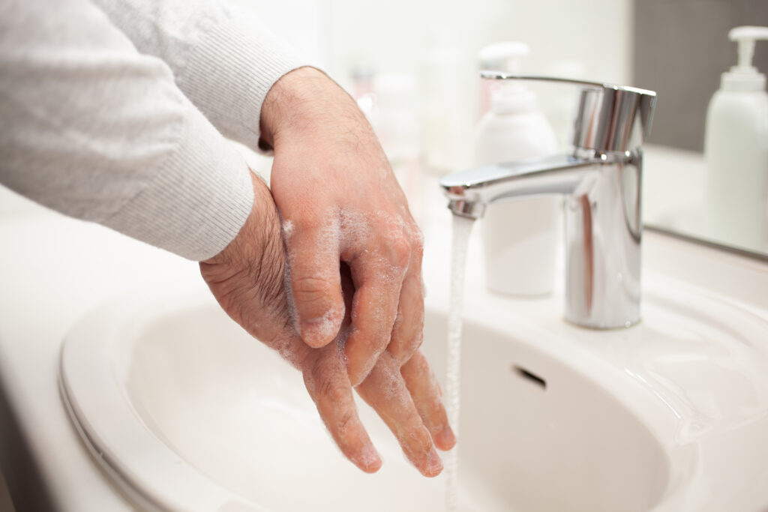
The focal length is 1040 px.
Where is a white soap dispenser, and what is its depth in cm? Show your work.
Pixel: (518, 217)
Opposite edges: (509, 42), (525, 293)
Span in the image = sqrt((525 - 509)^2 + (293 - 42)^2) = 252 px
Real span ≈ 18.5 cm
Distance = focal length * real span / span in the image = 1040 * 18.5 / 252 = 76.3 cm
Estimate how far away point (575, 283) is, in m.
0.71
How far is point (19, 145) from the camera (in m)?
0.50
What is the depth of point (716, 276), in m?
0.76
